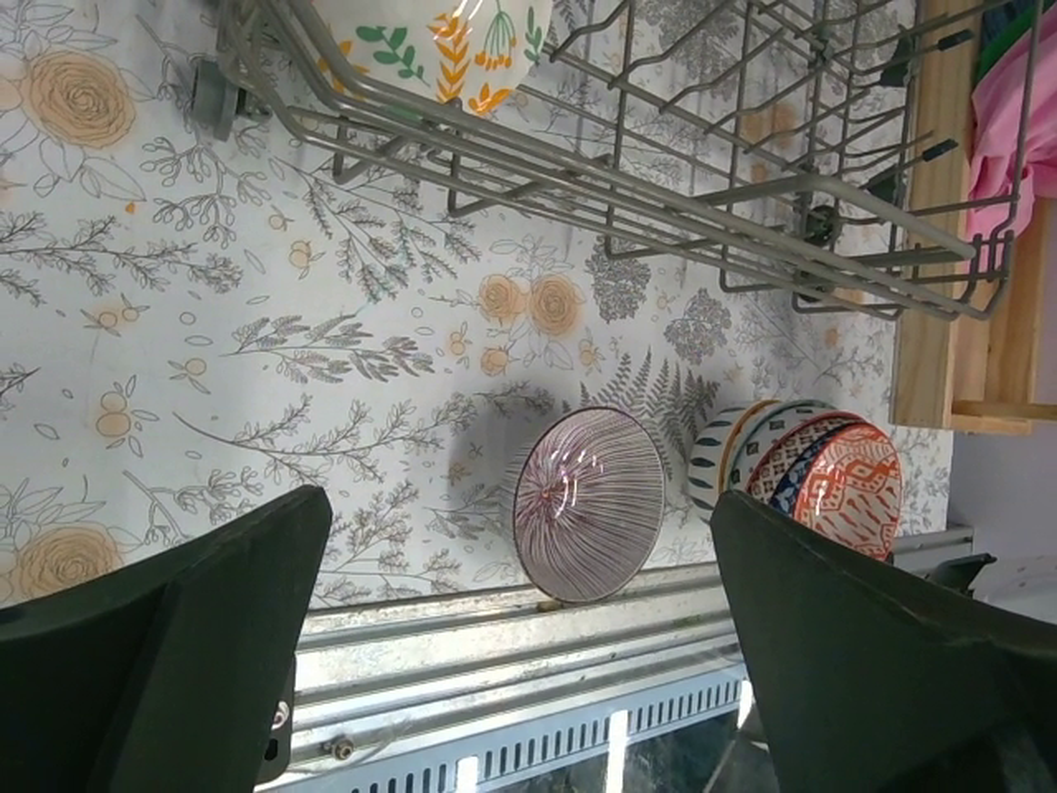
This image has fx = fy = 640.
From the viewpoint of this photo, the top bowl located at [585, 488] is 0.414 m away.
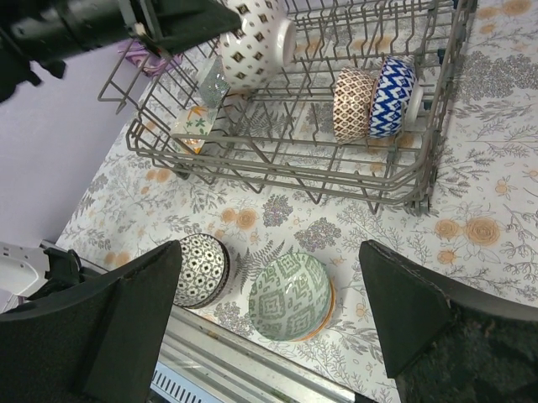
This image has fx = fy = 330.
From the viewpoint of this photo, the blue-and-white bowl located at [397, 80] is 0.411 m away.
